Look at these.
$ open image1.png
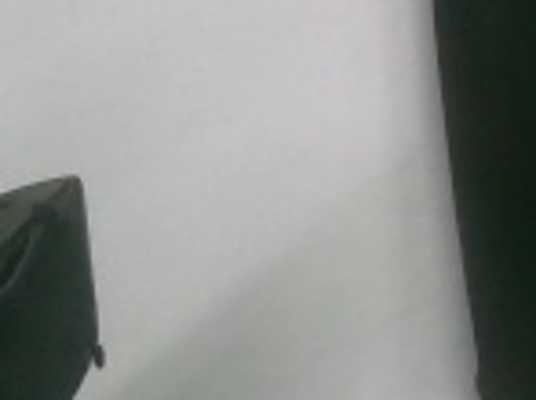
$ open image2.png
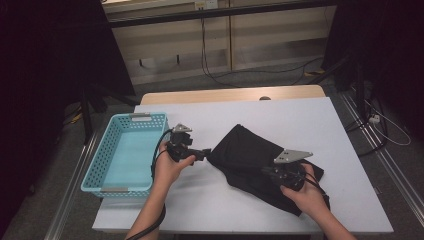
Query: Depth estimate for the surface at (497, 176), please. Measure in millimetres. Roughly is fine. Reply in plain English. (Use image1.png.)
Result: That's 170 mm.
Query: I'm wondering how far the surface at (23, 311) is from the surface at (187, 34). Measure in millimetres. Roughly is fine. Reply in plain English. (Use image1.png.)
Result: They're about 106 mm apart.
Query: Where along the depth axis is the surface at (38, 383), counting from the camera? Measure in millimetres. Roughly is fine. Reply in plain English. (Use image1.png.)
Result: Somewhere near 86 mm.
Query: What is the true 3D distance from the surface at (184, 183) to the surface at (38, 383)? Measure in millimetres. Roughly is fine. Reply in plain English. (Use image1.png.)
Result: Close to 78 mm.
